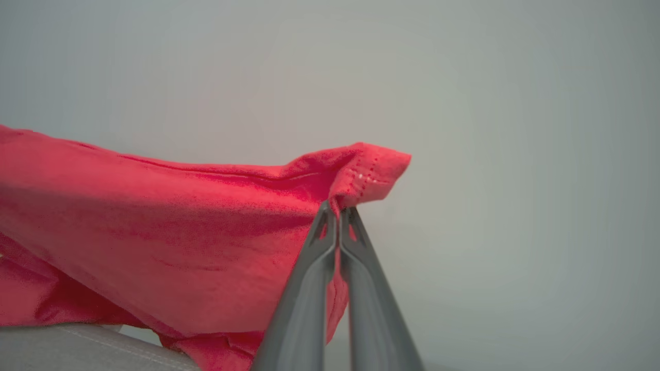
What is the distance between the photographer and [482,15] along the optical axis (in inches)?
6.86

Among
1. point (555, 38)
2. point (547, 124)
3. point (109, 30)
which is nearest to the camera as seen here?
point (555, 38)

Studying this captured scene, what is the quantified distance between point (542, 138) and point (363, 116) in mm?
144

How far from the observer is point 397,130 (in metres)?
0.223

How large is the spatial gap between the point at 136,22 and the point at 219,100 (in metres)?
0.107

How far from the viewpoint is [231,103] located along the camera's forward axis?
0.251m

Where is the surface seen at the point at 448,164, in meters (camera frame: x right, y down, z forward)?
(0.106, -0.018, 0.225)

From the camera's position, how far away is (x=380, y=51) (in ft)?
0.655

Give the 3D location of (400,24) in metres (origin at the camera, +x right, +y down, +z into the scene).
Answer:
(0.054, -0.120, 0.189)

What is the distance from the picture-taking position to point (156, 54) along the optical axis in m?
0.249

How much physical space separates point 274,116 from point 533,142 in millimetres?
226

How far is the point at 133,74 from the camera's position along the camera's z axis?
11.19 inches

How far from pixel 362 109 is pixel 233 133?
0.455ft

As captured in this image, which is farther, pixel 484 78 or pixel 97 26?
pixel 97 26

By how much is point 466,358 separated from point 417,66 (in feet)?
1.384

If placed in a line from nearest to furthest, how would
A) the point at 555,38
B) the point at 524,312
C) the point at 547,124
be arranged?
the point at 555,38
the point at 547,124
the point at 524,312

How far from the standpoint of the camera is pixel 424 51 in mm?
193

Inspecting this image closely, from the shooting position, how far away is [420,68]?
19.9cm

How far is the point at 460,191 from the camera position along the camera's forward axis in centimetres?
23.3

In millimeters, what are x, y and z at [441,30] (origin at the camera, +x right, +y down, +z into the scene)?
(82, -114, 184)

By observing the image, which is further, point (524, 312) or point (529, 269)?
point (524, 312)

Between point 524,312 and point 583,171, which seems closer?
point 583,171

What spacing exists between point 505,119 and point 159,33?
32.0 cm
